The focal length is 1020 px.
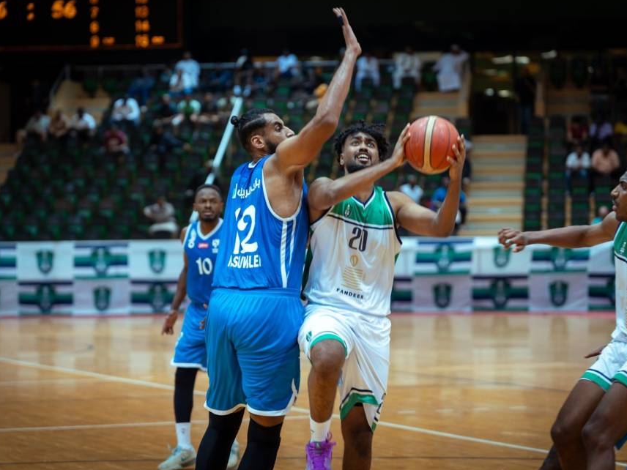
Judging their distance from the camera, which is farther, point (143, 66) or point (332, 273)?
point (143, 66)

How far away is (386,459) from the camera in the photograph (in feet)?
22.1

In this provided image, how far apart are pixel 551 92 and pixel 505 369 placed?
45.9 feet

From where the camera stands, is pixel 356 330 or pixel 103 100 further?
pixel 103 100

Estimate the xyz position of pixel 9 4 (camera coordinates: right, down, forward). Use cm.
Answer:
(-563, -427, 1893)

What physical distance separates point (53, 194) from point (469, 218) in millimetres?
8582

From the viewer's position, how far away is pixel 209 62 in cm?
2486

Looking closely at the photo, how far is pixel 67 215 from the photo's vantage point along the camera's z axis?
20.4 metres

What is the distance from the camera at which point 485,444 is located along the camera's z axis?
282 inches

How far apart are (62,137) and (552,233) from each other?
1841 cm

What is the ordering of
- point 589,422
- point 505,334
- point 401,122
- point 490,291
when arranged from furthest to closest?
1. point 401,122
2. point 490,291
3. point 505,334
4. point 589,422

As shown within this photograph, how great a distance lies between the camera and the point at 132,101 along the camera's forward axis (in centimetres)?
2273

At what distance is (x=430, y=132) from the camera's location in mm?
4997

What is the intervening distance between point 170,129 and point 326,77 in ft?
11.7

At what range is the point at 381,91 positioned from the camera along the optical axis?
2259 centimetres

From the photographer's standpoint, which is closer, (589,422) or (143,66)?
(589,422)

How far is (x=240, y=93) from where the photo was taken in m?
22.2

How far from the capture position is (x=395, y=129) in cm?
2145

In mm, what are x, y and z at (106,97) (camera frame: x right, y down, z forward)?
(-5050, -3352, 24996)

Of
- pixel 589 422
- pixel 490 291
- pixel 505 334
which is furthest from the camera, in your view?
pixel 490 291

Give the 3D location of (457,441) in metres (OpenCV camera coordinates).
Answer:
(1.03, 1.47, 7.32)

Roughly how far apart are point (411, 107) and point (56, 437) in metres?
16.0

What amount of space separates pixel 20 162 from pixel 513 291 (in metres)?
11.3
